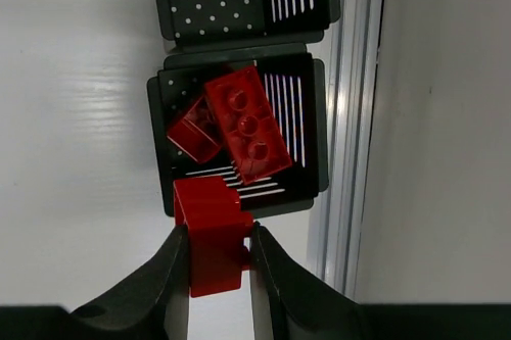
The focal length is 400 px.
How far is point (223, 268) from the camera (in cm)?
13.8
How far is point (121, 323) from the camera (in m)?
0.060
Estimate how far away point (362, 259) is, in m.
0.379
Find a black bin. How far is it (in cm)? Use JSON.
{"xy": [292, 76], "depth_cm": 22.0}
